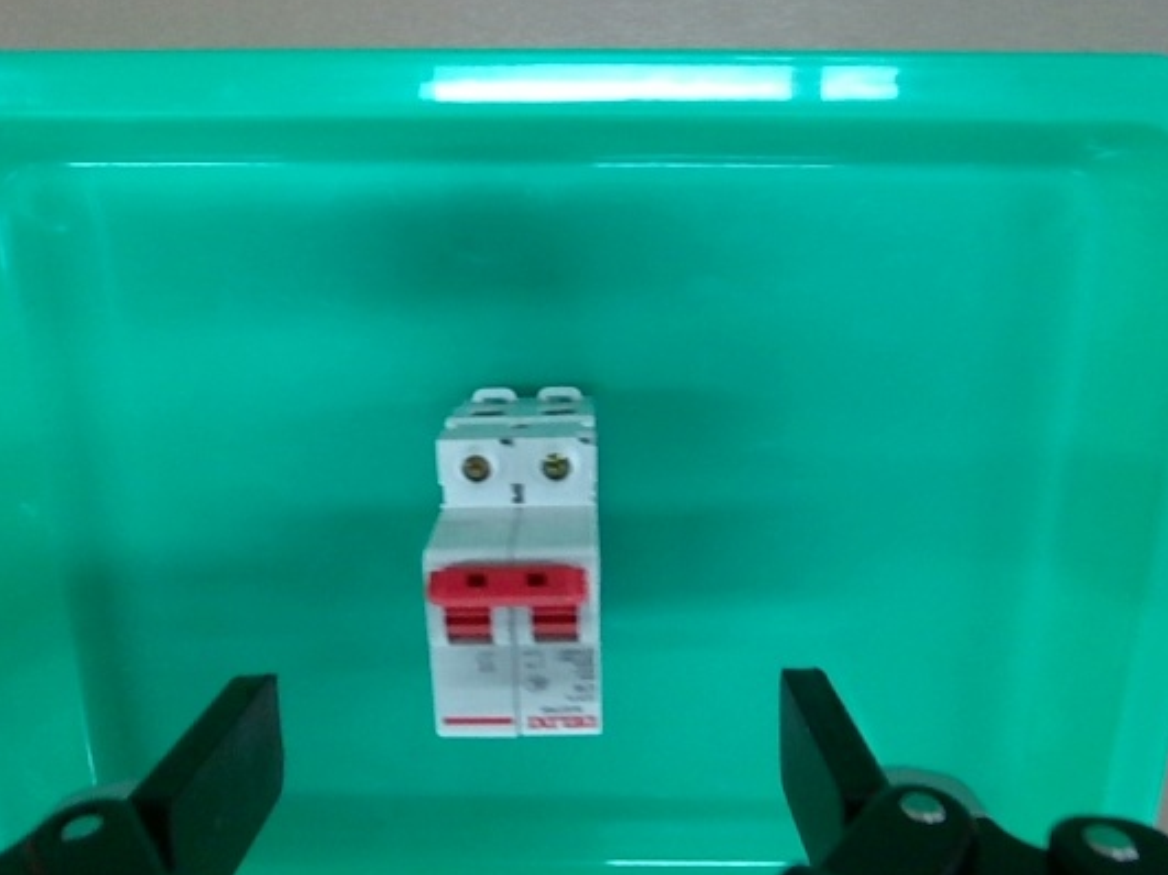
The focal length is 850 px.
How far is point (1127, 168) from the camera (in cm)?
20.3
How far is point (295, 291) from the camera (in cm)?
22.4
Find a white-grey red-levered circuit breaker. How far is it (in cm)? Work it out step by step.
Position in the image: (515, 550)
Edges: (424, 563), (596, 561)
Apparent size = sqrt((596 - 424)**2 + (563 - 561)**2) = 172 px
Real size ~ 3.4 cm
Depth = focal length * real size / apparent size = 850 * 3.4 / 172 = 16.8 cm
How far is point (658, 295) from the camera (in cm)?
22.4
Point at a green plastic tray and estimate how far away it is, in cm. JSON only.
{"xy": [900, 319], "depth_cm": 22.5}
